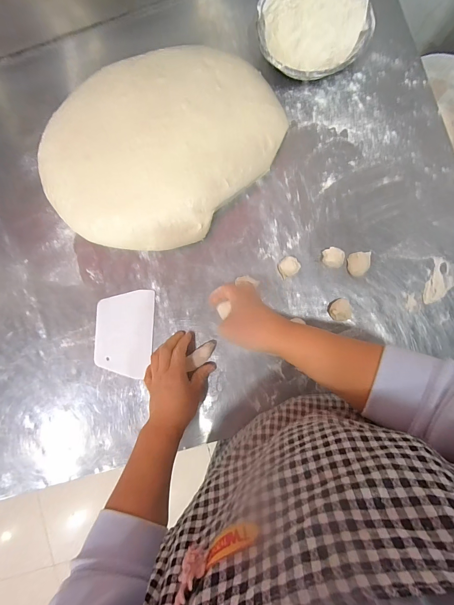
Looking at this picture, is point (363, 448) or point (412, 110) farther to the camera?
point (412, 110)

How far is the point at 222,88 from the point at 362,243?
0.34 meters

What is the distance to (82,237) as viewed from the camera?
52.6cm

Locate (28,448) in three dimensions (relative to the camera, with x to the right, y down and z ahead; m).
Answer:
(-0.347, 0.256, 0.516)

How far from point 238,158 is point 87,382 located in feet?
1.50

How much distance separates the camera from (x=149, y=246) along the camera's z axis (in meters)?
0.49

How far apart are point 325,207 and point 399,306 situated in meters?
0.20

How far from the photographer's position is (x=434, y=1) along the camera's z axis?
2.322 ft

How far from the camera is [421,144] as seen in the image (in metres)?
0.49

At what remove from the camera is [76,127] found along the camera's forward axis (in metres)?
0.49

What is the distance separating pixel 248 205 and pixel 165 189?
0.14m

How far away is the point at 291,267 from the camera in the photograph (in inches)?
18.82

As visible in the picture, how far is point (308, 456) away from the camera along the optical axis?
229 millimetres

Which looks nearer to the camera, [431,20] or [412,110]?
[412,110]

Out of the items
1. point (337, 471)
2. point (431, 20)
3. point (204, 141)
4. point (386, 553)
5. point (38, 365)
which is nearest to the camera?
point (386, 553)

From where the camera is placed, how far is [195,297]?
20.01 inches

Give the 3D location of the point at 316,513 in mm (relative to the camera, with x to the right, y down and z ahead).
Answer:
(54, 128, 179)

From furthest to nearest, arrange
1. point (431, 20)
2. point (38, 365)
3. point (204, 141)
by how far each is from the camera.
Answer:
point (431, 20)
point (38, 365)
point (204, 141)

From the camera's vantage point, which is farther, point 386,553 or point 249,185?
point 249,185

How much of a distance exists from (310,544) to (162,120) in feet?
1.77

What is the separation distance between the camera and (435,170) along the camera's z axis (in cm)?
48.9

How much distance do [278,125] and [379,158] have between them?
18.0 centimetres

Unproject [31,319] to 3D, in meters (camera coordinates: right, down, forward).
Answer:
(-0.347, 0.030, 0.524)
